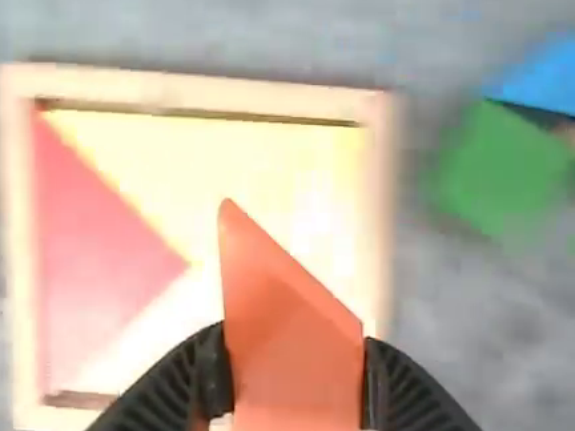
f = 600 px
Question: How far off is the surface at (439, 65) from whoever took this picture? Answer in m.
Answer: 0.190 m

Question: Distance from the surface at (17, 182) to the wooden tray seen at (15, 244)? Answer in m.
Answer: 0.020 m

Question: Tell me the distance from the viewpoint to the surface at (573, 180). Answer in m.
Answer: 0.193 m

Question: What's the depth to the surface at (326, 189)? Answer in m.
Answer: 0.194 m

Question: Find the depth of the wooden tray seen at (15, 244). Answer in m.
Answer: 0.201 m

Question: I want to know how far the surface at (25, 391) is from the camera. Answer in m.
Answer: 0.206 m

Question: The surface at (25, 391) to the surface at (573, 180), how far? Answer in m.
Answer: 0.195 m

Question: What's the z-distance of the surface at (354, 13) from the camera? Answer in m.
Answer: 0.190 m

